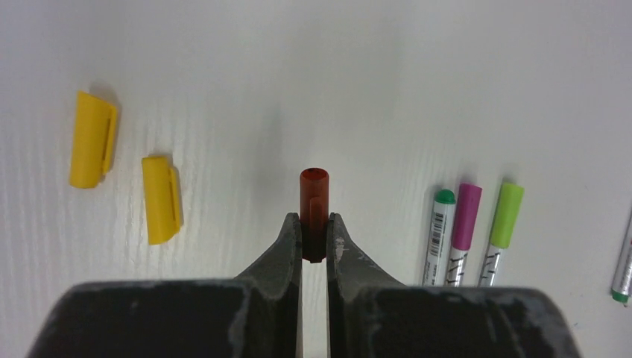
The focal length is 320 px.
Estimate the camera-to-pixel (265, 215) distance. about 17.3 centimeters
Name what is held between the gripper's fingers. A dark red pen cap
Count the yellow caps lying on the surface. Two
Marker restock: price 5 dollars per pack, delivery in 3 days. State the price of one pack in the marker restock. One pack costs 5 dollars.
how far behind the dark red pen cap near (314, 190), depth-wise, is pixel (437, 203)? about 7.2 centimeters
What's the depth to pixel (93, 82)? about 14.2 centimeters
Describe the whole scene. A black gripper holds a dark red cap above a pale, smooth surface. Two loose yellow caps lie on the left, and three pens lie side by side on the right. Part of another pen with a green end shows at the right edge.
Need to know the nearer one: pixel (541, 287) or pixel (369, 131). pixel (369, 131)
